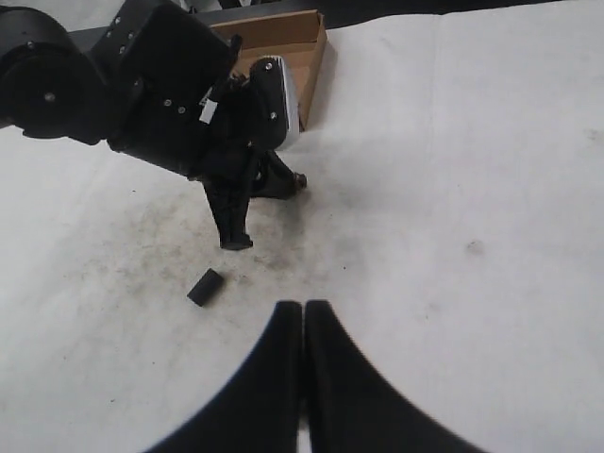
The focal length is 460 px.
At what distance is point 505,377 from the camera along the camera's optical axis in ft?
1.113

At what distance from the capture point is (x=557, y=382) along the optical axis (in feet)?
1.076

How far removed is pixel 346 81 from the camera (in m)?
0.534

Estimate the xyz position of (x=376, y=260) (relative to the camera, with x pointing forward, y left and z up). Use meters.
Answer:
(0.415, -0.066, -0.049)

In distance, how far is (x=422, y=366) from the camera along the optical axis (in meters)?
0.360

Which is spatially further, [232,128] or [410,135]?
[410,135]

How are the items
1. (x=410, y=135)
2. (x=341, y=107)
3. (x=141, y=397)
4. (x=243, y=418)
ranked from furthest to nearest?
1. (x=341, y=107)
2. (x=410, y=135)
3. (x=141, y=397)
4. (x=243, y=418)

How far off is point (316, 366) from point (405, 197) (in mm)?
365

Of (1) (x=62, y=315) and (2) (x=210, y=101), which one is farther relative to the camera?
(1) (x=62, y=315)

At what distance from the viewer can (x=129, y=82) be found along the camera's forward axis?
0.970 feet

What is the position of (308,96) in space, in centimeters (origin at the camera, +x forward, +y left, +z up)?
(51.9, -0.7, 12.1)

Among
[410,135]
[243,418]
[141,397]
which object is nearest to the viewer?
[243,418]

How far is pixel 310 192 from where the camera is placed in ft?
1.549

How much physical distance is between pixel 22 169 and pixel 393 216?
1.644ft

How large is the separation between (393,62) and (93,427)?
47.3 cm

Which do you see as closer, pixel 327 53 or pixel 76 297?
pixel 76 297

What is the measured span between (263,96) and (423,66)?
0.849 ft

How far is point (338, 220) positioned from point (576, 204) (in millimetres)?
202

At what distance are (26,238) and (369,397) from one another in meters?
0.590

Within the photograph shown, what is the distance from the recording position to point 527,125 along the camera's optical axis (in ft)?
1.435

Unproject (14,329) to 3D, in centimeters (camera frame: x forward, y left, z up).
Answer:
(49.4, 30.4, -13.2)

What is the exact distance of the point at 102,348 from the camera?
452 millimetres

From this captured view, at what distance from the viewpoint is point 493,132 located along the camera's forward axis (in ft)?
1.459
